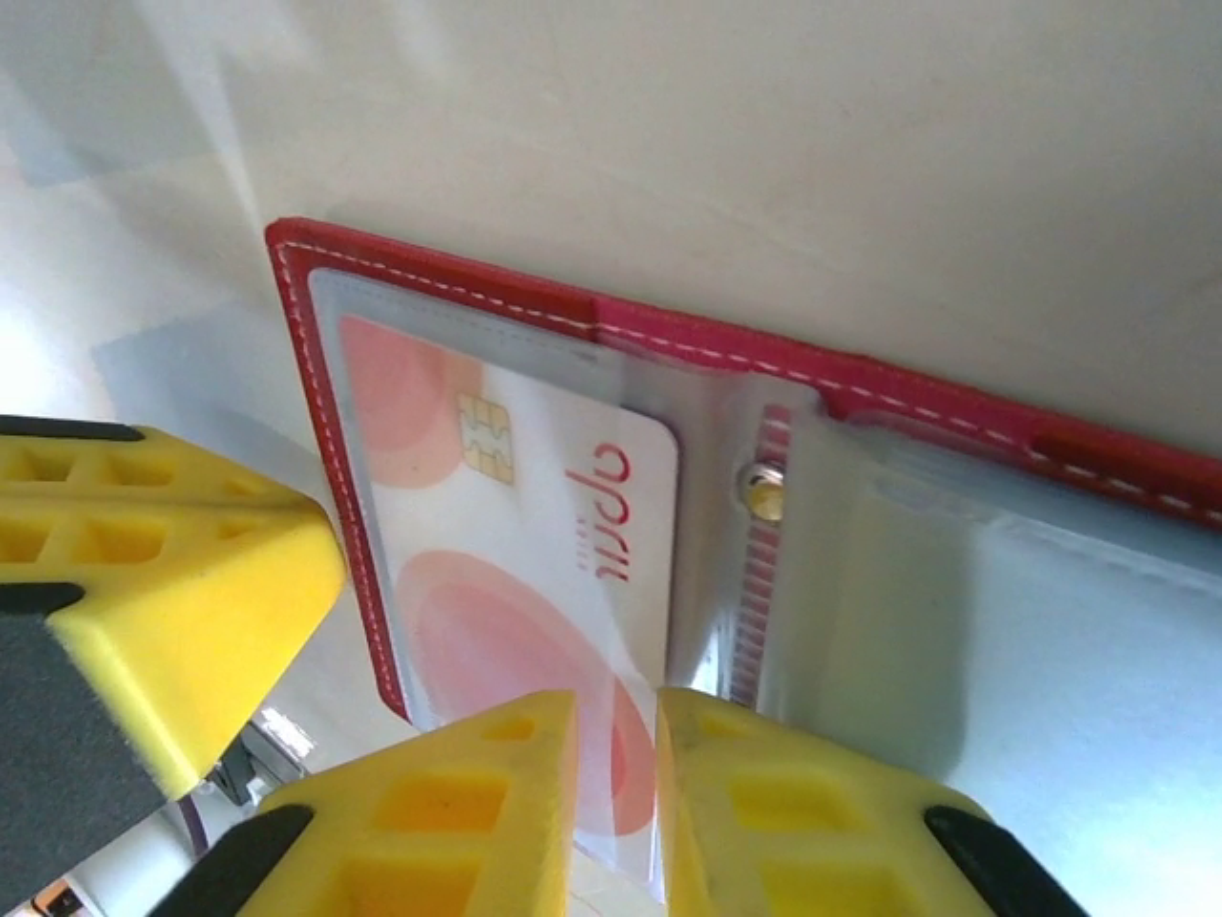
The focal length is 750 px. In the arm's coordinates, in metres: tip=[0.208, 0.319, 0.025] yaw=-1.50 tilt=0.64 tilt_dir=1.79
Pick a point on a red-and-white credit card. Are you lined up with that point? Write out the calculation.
Red-and-white credit card: at (516, 574)
Spot straight below the gripper: (641, 701)
Offset right in the picture ≈ -0.020 m
Offset up in the picture ≈ 0.011 m
Picture right, in the arm's axes = (cos(yaw), sin(yaw)) = (cos(-1.50), sin(-1.50)) = (0.071, -0.997)
Picture up, in the arm's axes = (-sin(yaw), cos(yaw)) = (0.997, 0.071)
Move = offset right × picture right + offset up × picture up = -0.020 × (0.071, -0.997) + 0.011 × (0.997, 0.071) = (0.010, 0.021) m
Goal = tip + move = (0.208, 0.319) + (0.010, 0.021) = (0.218, 0.340) m
Length of the move = √(0.010² + 0.021²) = 0.023 m
Lined up (within 0.02 m)? 0.023 ≥ 0.02, so no
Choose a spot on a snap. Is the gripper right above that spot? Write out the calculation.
Snap: at (764, 493)
Spot straight below the gripper: (641, 701)
Offset right in the picture ≈ 0.013 m
Offset up in the picture ≈ 0.036 m
Picture right, in the arm's axes = (cos(yaw), sin(yaw)) = (cos(-1.50), sin(-1.50)) = (0.071, -0.997)
Picture up, in the arm's axes = (-sin(yaw), cos(yaw)) = (0.997, 0.071)
Move = offset right × picture right + offset up × picture up = 0.013 × (0.071, -0.997) + 0.036 × (0.997, 0.071) = (0.037, -0.010) m
Goal = tip + move = (0.208, 0.319) + (0.037, -0.010) = (0.245, 0.309) m
Length of the move = √(0.037² + (-0.010)²) = 0.038 m
Lined up (within 0.02 m)? 0.038 ≥ 0.02, so no
